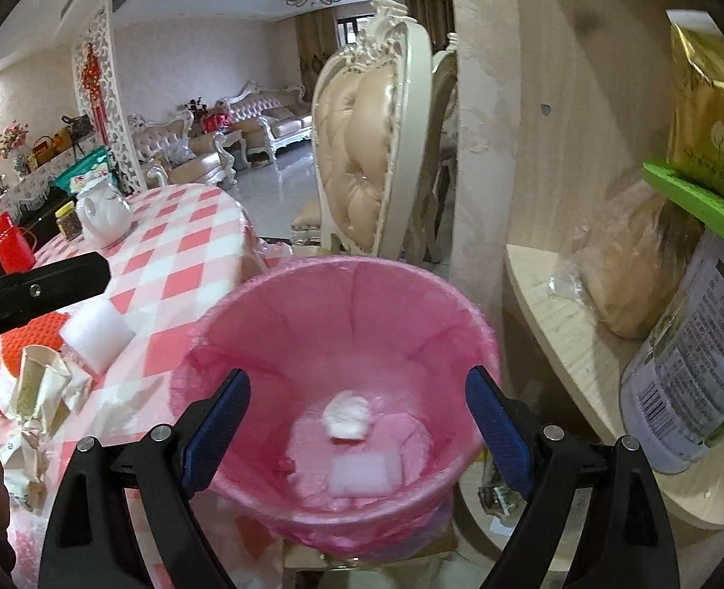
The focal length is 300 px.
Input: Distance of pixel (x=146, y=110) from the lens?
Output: 2321mm
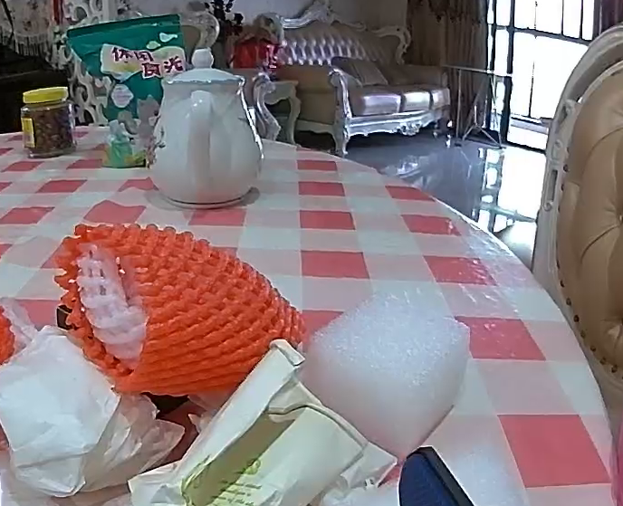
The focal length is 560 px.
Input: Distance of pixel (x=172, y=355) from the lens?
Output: 210mm
